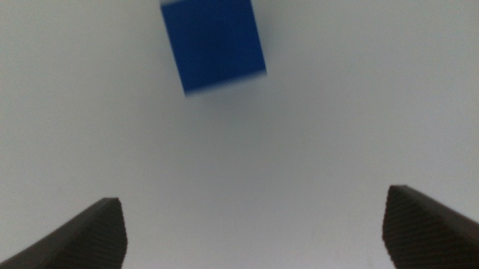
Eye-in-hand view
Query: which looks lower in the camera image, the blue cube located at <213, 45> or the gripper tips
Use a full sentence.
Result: In the camera image, the gripper tips appear lower than the blue cube located at <213, 45>.
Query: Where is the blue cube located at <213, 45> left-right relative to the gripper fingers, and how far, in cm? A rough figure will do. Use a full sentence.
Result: The left-right offset of the blue cube located at <213, 45> with respect to the end effector is 2 cm left.
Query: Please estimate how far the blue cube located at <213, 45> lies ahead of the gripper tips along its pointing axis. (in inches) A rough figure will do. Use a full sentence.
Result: The forward distance from the fingertips along the tool axis to the blue cube located at <213, 45> is 4 in.
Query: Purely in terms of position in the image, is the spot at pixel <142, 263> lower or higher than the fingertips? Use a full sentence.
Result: In the image, the spot at pixel <142, 263> appears lower than the fingertips.
